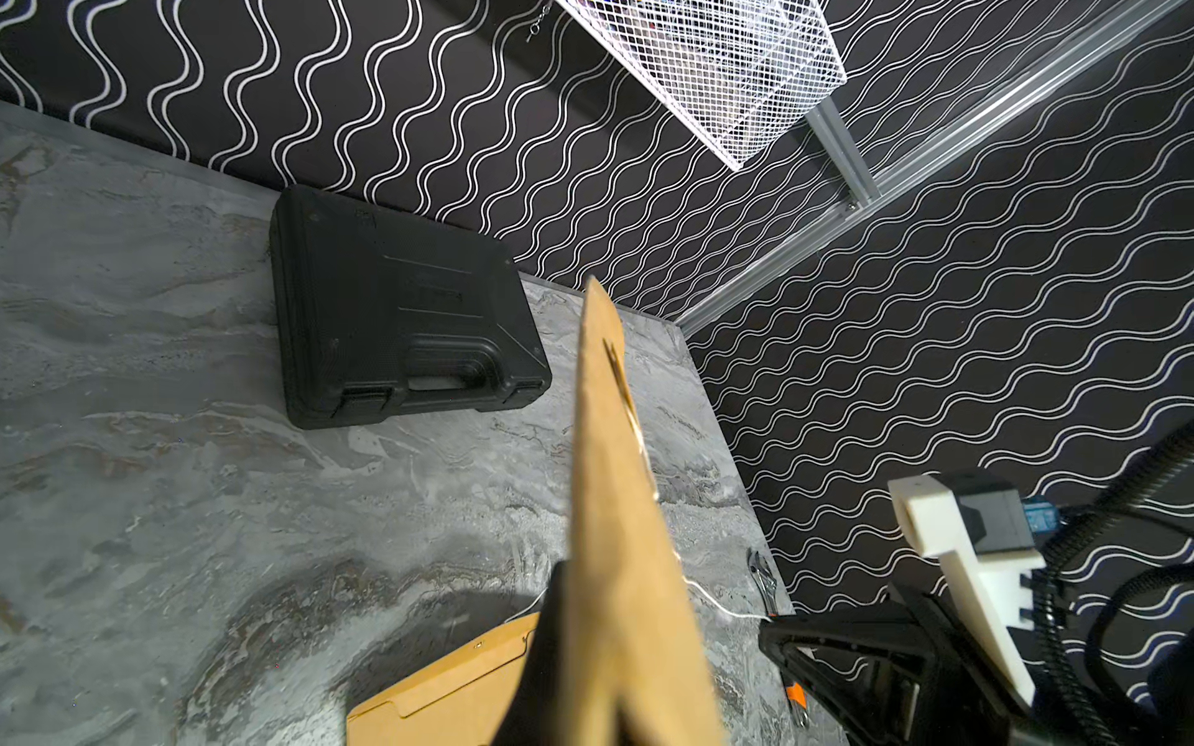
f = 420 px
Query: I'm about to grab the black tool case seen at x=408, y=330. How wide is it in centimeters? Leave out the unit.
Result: 22.3
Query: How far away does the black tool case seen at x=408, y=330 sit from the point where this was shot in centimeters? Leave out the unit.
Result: 34.8
